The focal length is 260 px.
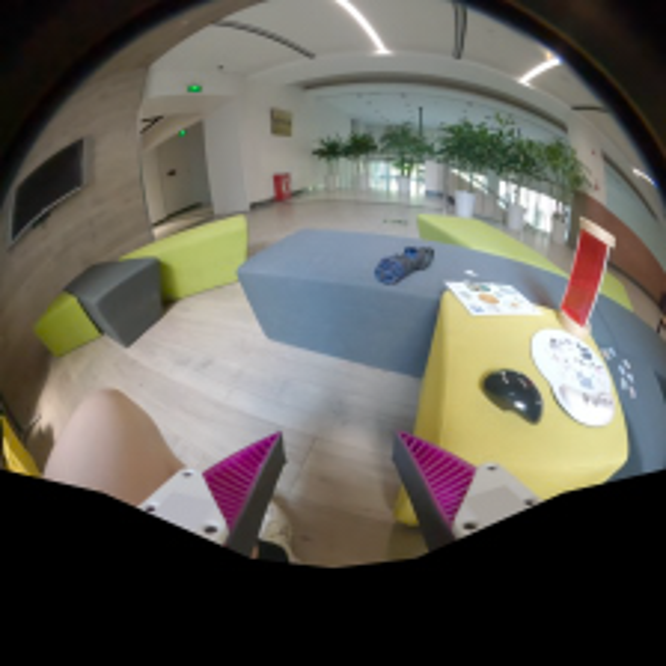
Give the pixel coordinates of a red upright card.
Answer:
(587,277)

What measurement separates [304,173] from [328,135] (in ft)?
5.390

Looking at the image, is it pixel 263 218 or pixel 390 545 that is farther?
pixel 263 218

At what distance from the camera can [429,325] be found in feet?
2.202

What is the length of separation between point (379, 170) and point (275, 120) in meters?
2.729

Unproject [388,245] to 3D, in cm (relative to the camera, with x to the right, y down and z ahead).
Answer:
(20.1, -32.2, 91.1)

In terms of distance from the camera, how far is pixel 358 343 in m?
0.857

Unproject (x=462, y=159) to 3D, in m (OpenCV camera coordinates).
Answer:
(1.872, -2.521, 2.785)

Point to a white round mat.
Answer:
(578, 376)

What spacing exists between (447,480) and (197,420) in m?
0.868

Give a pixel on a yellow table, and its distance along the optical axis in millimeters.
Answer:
[468, 382], 321 millimeters

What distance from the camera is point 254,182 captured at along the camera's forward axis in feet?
13.759

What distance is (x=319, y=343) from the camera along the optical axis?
950mm

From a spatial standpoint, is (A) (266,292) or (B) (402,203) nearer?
(A) (266,292)

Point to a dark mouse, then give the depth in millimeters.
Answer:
(515, 390), 262 millimeters

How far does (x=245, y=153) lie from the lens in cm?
372.9

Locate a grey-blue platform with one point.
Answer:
[328,292]

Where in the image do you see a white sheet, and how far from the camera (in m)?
(492, 301), 0.479 m

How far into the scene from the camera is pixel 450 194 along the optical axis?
13.860 ft

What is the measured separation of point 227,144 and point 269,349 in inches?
184.59

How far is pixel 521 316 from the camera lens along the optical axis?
0.432m

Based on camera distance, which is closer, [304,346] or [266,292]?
[266,292]

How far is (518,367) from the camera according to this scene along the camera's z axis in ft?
1.076
